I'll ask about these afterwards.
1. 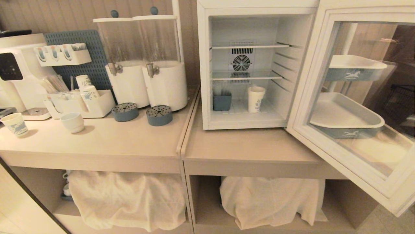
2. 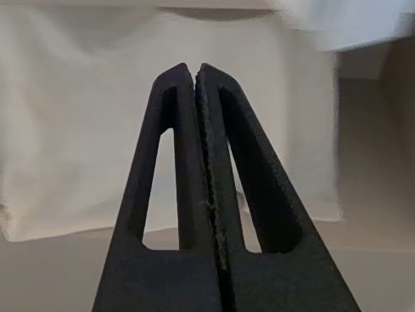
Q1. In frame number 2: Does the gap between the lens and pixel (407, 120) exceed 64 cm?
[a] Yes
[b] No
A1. [a]

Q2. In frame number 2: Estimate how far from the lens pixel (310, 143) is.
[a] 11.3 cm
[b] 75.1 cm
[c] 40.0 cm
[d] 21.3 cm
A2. [b]

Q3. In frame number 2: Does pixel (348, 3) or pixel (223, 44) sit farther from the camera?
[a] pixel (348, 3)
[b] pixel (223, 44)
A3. [b]

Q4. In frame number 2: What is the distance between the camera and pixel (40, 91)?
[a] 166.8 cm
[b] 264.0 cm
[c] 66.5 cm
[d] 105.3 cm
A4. [c]

